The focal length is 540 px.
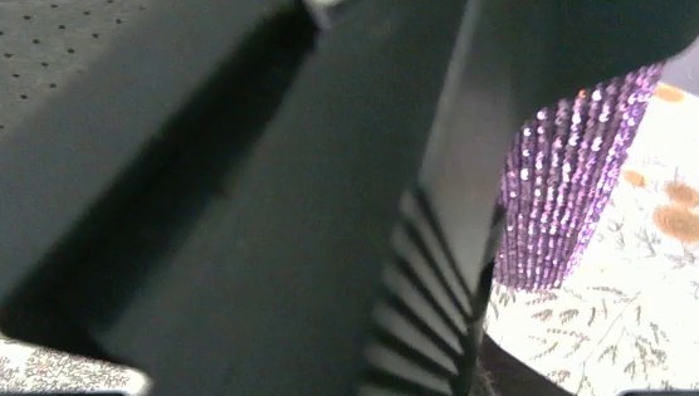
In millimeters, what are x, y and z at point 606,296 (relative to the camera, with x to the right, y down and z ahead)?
(161, 61, 320)

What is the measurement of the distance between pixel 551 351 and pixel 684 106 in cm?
36.6

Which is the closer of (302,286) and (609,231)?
(302,286)

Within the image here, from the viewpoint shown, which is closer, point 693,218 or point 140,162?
point 140,162

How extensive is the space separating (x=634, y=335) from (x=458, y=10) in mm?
312

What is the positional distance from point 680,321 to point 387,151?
1.114 ft

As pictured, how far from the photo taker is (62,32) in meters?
0.444

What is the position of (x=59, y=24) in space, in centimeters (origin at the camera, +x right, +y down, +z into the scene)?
(-21.9, -13.1, 44.6)

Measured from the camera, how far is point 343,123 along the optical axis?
45 mm

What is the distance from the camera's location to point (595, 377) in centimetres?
27.4

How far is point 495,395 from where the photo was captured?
7.8 centimetres

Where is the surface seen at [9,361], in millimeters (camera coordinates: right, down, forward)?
(-164, 80, 273)

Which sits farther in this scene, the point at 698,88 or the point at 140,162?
the point at 698,88

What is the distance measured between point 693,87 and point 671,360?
17.63 inches

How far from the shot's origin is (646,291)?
32.4 centimetres

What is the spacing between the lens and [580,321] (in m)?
0.304

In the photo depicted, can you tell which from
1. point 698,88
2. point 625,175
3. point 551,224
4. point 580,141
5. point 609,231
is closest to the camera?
point 580,141

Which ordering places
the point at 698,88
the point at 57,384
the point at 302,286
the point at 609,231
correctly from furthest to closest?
the point at 698,88, the point at 609,231, the point at 57,384, the point at 302,286

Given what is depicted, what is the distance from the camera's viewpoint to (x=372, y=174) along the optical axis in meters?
0.044

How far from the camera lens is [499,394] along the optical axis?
79mm

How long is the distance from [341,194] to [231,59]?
0.015m

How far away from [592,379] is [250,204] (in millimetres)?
286

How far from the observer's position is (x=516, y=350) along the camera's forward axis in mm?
287
